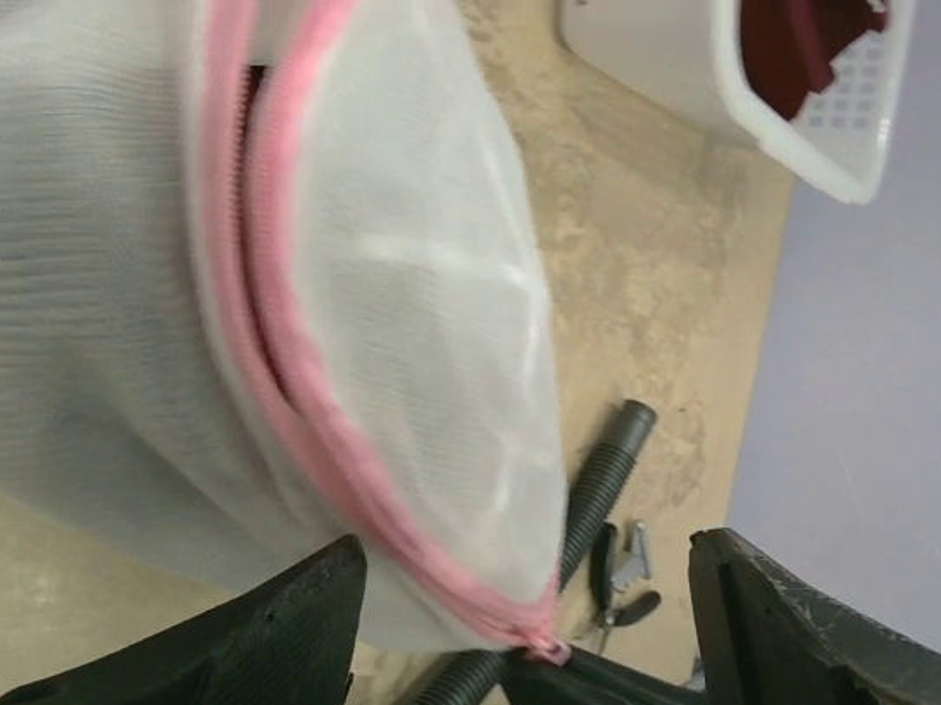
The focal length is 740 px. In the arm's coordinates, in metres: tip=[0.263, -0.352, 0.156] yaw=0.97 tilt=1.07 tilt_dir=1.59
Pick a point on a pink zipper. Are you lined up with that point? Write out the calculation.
Pink zipper: at (331, 449)
Going straight down, the gripper lands at: (480, 526)
Offset right in the image ≈ -0.030 m
Offset up in the image ≈ 0.024 m
Image right, in the arm's axes = (cos(yaw), sin(yaw)) = (cos(0.97), sin(0.97)) = (0.565, 0.825)
Image up, in the arm's axes = (-sin(yaw), cos(yaw)) = (-0.825, 0.565)
Move = offset right * image right + offset up * image up = -0.030 * (0.565, 0.825) + 0.024 * (-0.825, 0.565) = (-0.037, -0.011) m
Goal = tip + move = (0.263, -0.352) + (-0.037, -0.011) = (0.226, -0.363) m
Distance to move = sqrt((-0.037)^2 + (-0.011)^2) = 0.039 m
Lined up (within 0.02 m)? 0.039 >= 0.02, so no
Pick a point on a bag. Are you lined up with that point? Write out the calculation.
Bag: at (230, 249)
Going straight down, the gripper lands at: (480, 526)
Offset right in the image ≈ -0.040 m
Offset up in the image ≈ 0.059 m
Image right, in the arm's axes = (cos(yaw), sin(yaw)) = (cos(0.97), sin(0.97)) = (0.565, 0.825)
Image up, in the arm's axes = (-sin(yaw), cos(yaw)) = (-0.825, 0.565)
Move = offset right * image right + offset up * image up = -0.040 * (0.565, 0.825) + 0.059 * (-0.825, 0.565) = (-0.071, 0.000) m
Goal = tip + move = (0.263, -0.352) + (-0.071, 0.000) = (0.192, -0.352) m
Distance to move = sqrt((-0.071)^2 + 0.000^2) = 0.071 m
Lined up (within 0.02 m)? 0.071 >= 0.02, so no
